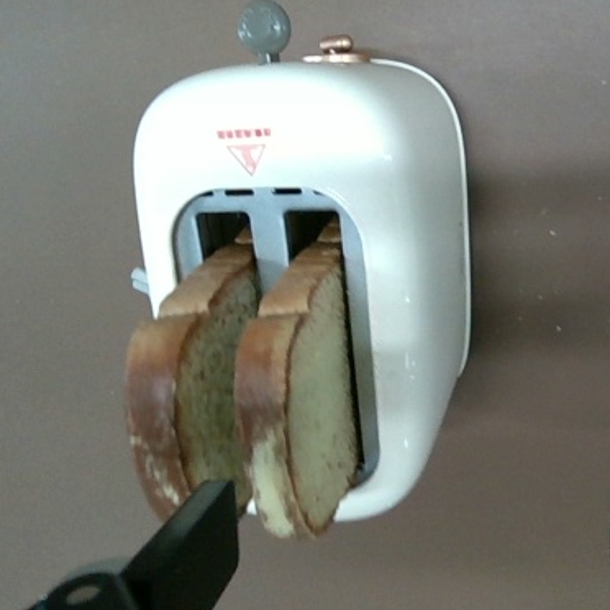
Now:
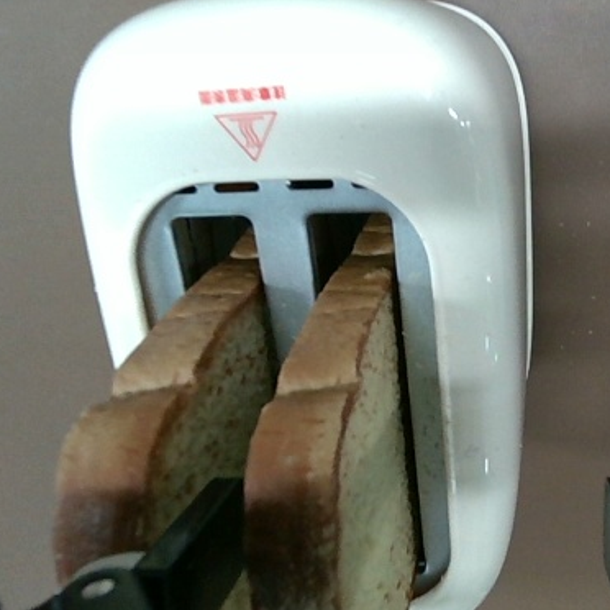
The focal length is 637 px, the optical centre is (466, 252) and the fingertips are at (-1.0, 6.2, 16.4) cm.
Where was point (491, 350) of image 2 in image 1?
[408, 306]
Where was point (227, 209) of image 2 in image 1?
[232, 207]
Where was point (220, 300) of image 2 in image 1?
[226, 266]
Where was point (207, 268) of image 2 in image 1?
[218, 247]
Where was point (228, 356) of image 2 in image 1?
[230, 301]
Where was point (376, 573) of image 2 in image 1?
[320, 444]
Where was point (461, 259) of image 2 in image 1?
[385, 242]
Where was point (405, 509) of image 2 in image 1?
[348, 418]
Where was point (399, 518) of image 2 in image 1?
[342, 421]
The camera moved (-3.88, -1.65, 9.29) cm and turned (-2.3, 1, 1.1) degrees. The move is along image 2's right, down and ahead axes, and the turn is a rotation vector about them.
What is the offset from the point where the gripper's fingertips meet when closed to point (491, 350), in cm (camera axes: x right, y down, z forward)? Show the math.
In image 1: (408, 306)
Lens distortion: small
With the camera's turn undone = (408, 306) rotated by (2.3, -1, -1.1) degrees = (398, 282)
Disparity in x = 398 - 491 = -93 px
Pixels from centre = 398 - 466 = -68 px
Depth = (focal length * move right - pixels from centre * move ahead) / disparity = (637 * (-3.88) - (-68) * 9.29) / (-93) = (-2471.56 - (-631.72)) / (-93) = -1839.84 / (-93) = 19.8 cm
Right of the camera = (x - centre x) * depth / focal length = (491 - 466) * 19.8 / 637 = 0.8 cm
Down from the camera = (y - centre y) * depth / focal length = (350 - 252) * 19.8 / 637 = 3.0 cm
Offset = (right, down, depth) - fingertips = (0.8, 3.0, 19.8) - (-1.0, 6.2, 16.4) = (1.8, -3.2, 3.4) cm
If I closed now, would that point be between the fingertips? no
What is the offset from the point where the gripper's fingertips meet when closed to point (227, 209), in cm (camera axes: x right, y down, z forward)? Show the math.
In image 1: (232, 207)
Lens distortion: small
With the camera's turn undone = (232, 207) rotated by (2.3, -1, -1.1) degrees = (217, 185)
Disparity in y = 185 - 209 = -24 px
Pixels from centre = 185 - 252 = -67 px
Depth = (focal length * move down - pixels from centre * move ahead) / disparity = (637 * (-1.65) - (-67) * 9.29) / (-24) = (-1051.05 - (-622.43)) / (-24) = -428.62 / (-24) = 17.9 cm
Right of the camera = (x - centre x) * depth / focal length = (227 - 466) * 17.9 / 637 = -6.7 cm
Down from the camera = (y - centre y) * depth / focal length = (209 - 252) * 17.9 / 637 = -1.2 cm
Offset = (right, down, depth) - fingertips = (-6.7, -1.2, 17.9) - (-1.0, 6.2, 16.4) = (-5.7, -7.4, 1.5) cm
If I closed now, would that point be between the fingertips? no
